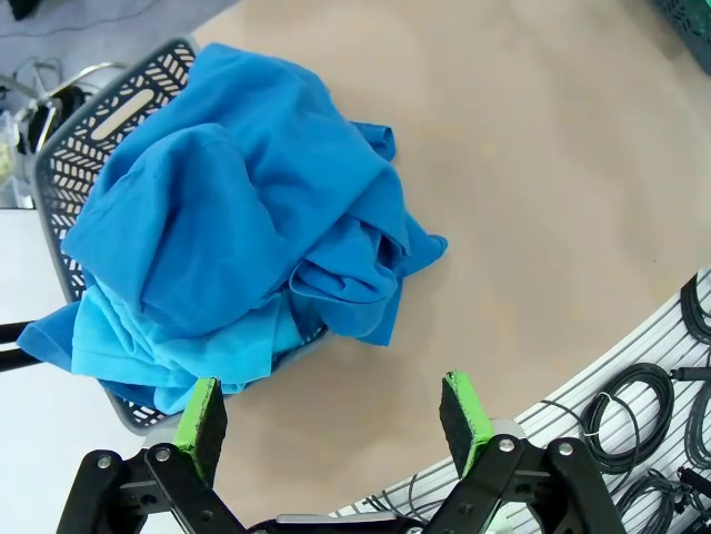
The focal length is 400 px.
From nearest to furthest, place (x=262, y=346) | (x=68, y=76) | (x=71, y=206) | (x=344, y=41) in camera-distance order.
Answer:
(x=262, y=346) < (x=71, y=206) < (x=344, y=41) < (x=68, y=76)

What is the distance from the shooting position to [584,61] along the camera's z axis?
380 millimetres

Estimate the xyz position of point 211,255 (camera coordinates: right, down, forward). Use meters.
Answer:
(-0.085, -0.008, 0.231)

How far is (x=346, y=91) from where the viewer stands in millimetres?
410

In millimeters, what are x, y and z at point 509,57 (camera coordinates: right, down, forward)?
(176, -240, 390)

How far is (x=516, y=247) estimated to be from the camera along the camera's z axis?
0.390m

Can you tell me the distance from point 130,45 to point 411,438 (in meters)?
1.873

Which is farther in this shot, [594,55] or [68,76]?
[68,76]

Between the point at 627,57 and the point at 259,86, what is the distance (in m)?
0.447

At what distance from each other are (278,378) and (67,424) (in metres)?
0.469

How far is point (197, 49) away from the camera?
0.296m

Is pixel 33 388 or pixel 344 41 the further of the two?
pixel 33 388

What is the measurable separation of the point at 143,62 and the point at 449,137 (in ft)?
1.027

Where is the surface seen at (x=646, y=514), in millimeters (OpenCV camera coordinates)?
(528, 442, 485)

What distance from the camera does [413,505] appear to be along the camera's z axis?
0.526 metres

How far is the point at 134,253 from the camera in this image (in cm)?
21.3

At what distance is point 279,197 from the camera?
0.246m

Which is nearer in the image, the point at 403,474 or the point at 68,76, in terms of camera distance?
the point at 403,474

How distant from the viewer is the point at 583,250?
1.252 ft

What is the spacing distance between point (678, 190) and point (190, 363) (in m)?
0.540

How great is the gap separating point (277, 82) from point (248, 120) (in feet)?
0.146

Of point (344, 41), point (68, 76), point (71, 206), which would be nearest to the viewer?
point (71, 206)

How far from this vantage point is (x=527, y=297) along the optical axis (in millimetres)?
388
